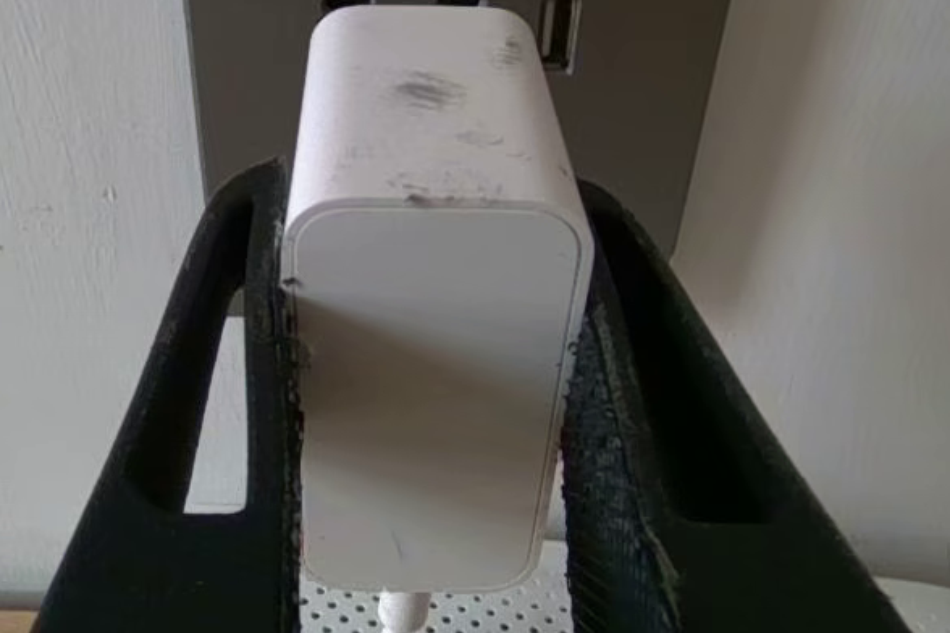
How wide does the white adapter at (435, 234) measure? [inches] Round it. 1in
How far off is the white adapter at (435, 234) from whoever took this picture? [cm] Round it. 10cm
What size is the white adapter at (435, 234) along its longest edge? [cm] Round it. 7cm
